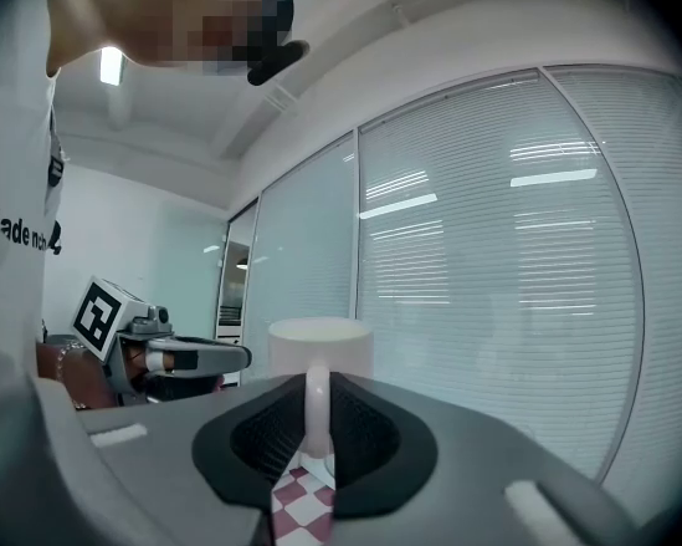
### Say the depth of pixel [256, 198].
205.9 centimeters

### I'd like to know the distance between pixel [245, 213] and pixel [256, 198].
45.6 centimeters

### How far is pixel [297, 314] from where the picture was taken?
117.9 centimeters

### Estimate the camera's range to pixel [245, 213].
237.9 centimeters

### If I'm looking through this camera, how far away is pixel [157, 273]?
180.5 centimeters

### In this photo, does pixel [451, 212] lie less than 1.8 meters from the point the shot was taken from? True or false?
true

